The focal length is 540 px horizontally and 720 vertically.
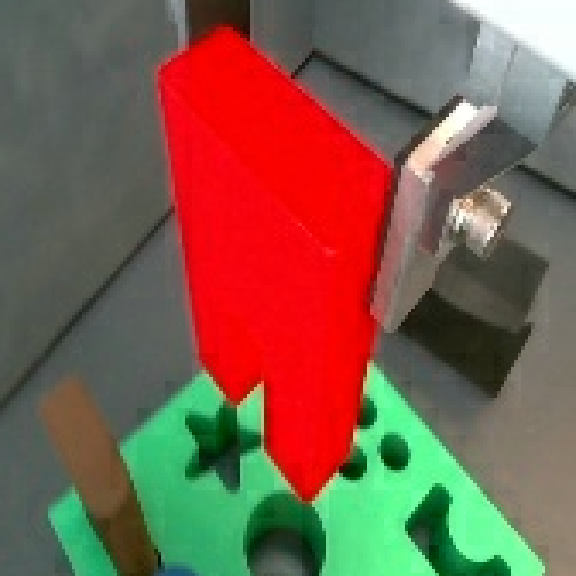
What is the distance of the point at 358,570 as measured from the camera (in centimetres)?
33.6

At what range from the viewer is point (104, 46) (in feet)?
1.616

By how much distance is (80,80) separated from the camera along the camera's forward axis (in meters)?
0.476

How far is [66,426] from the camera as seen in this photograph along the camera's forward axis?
0.856ft

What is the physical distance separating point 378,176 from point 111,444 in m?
0.189

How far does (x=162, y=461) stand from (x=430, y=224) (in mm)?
293

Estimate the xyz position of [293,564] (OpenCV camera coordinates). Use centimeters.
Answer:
(0.4, 14.8, 38.1)

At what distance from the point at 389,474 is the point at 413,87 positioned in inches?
15.18

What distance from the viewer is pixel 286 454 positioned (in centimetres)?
18.5

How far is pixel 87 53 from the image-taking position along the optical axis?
48.2 cm

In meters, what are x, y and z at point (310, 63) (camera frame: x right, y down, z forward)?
(0.027, -0.210, 0.675)

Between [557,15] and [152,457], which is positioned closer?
[557,15]

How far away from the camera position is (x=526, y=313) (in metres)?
0.498

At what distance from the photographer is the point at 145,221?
51.4 centimetres

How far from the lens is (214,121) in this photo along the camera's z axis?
13.1cm

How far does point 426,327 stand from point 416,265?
1.169 ft

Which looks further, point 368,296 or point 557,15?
point 368,296

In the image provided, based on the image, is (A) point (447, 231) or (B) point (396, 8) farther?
(B) point (396, 8)

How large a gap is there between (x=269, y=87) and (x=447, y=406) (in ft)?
1.195

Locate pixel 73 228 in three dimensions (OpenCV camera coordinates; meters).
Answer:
(-0.190, -0.040, 0.467)

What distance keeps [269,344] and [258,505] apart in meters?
0.222

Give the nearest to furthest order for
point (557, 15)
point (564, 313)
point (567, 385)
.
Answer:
point (557, 15) → point (567, 385) → point (564, 313)

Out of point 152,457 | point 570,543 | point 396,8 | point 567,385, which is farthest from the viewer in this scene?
point 396,8
